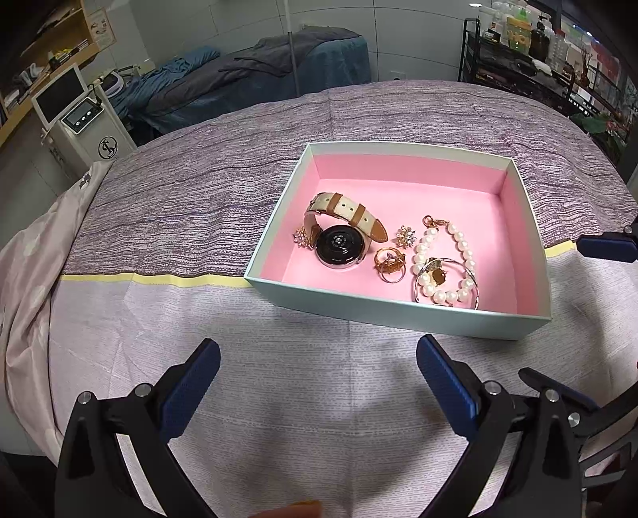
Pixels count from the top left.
Query: Which is the more distant of the spot at pixel (451, 85) and the sparkling flower brooch located at (406, 237)?
a) the spot at pixel (451, 85)
b) the sparkling flower brooch located at (406, 237)
Result: a) the spot at pixel (451, 85)
Query: what is distance of the box located at (399, 315) to the camera
a) 40cm
b) 24cm
c) 8cm
d) 14cm
Result: d) 14cm
Query: Looking at this photo, would you say the watch located at (341, 247) is nearer to the camera than the woven sheet located at (207, 191)?
a) No
b) Yes
Result: b) Yes
Query: Which has the larger depth value, the dark blue-grey blanket located at (255, 68) or the spot at pixel (337, 336)?
a) the spot at pixel (337, 336)
b) the dark blue-grey blanket located at (255, 68)
Result: b) the dark blue-grey blanket located at (255, 68)
Query: Can you tell how far the spot at pixel (483, 185) is from the camera?
a) 4cm
b) 19cm
c) 2cm
d) 9cm
Result: b) 19cm
Query: Compare the depth of the spot at pixel (249, 101) and the spot at pixel (519, 328); which is closer to the camera?
a) the spot at pixel (249, 101)
b) the spot at pixel (519, 328)
Result: b) the spot at pixel (519, 328)
